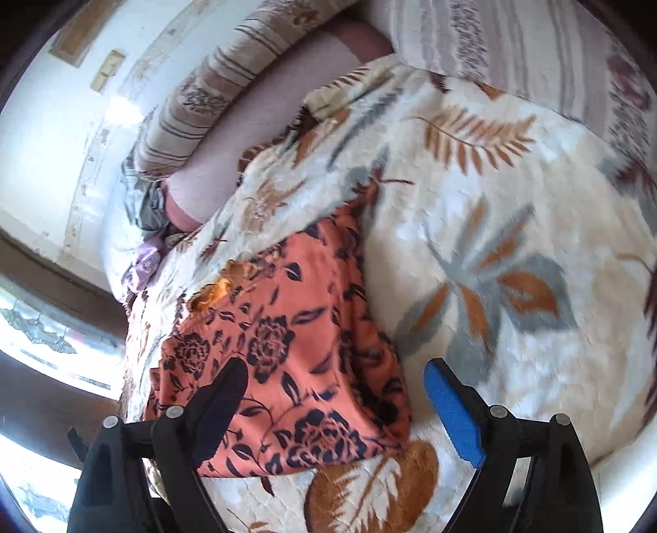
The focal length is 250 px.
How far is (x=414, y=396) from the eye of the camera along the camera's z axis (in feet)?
0.543

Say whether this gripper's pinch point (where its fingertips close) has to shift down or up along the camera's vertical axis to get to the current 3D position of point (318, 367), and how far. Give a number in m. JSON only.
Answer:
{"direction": "down", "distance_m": 0.024}

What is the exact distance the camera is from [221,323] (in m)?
0.314

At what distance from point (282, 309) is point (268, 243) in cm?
15.4

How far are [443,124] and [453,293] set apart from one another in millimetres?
227

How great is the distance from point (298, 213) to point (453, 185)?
0.716 feet

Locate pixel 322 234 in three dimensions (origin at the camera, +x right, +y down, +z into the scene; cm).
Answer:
(-1.1, -5.5, 25.5)

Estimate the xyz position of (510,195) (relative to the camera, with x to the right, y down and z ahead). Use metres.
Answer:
(0.158, -0.082, 0.172)

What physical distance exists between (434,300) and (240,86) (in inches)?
23.17

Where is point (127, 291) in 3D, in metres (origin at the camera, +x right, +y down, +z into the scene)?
(-0.787, 0.015, 0.728)

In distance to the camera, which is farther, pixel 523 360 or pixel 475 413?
pixel 523 360

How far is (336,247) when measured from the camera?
24.0 cm

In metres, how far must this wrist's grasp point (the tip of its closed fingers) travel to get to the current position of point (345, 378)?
0.044

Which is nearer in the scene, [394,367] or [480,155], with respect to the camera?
[394,367]

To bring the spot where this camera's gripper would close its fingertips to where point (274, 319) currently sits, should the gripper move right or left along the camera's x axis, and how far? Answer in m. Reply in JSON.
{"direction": "left", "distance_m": 0.062}

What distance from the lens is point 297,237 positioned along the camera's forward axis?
0.919 ft

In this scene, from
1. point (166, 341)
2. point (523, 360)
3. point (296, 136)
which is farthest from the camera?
point (296, 136)

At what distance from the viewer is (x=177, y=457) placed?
1.85 inches

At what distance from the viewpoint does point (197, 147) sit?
511 mm

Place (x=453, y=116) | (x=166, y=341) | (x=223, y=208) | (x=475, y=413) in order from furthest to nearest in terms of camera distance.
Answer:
(x=223, y=208) > (x=166, y=341) > (x=453, y=116) > (x=475, y=413)

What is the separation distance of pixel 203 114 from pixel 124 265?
64.7 centimetres

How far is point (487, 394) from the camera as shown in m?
0.133

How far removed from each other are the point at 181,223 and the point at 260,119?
39.3cm

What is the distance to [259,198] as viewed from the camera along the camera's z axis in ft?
1.496

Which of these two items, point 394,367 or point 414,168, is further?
point 414,168

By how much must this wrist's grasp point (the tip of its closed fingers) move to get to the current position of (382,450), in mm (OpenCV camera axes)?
(31, 68, 7)

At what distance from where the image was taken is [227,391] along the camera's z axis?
0.088m
